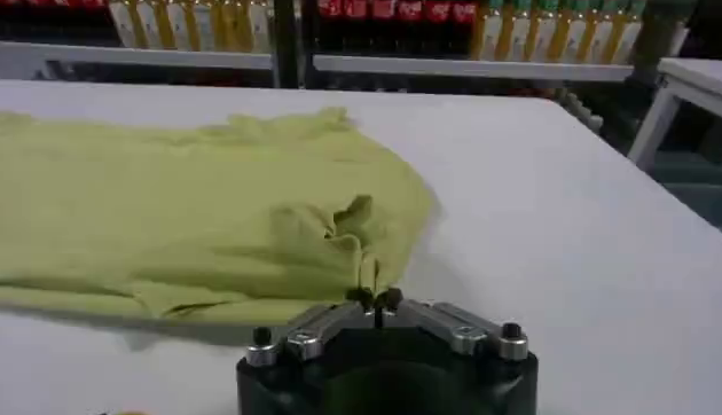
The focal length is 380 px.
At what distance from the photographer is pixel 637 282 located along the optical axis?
0.283 meters

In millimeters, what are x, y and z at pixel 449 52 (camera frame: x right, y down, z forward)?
(252, -440, 1079)

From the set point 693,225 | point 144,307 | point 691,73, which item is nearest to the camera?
point 144,307

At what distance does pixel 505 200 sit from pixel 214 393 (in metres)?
0.301

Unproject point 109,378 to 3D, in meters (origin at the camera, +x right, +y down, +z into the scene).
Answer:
(-0.137, 0.093, 0.205)

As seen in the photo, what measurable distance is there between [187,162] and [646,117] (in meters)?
1.101

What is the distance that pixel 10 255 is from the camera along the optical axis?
25.1cm

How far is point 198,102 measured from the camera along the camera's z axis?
555mm

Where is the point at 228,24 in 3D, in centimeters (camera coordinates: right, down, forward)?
(-36.0, -49.7, 104.1)

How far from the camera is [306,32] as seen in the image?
1016 mm

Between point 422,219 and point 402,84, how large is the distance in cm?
102.4

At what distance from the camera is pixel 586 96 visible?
48.32 inches

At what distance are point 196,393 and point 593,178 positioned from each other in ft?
1.407

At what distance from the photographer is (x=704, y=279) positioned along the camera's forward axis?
0.948 feet

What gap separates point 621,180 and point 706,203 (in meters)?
1.803

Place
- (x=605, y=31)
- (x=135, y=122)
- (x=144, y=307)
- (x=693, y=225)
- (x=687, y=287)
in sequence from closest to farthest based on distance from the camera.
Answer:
(x=144, y=307), (x=687, y=287), (x=693, y=225), (x=135, y=122), (x=605, y=31)

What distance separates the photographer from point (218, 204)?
327 mm

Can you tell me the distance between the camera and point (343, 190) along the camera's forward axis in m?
0.350

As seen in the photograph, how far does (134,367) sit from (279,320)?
8.3 cm

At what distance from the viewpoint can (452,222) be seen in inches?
13.30

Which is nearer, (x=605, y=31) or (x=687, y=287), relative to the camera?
(x=687, y=287)

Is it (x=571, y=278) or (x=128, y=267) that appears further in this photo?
(x=571, y=278)

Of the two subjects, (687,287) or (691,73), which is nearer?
(687,287)
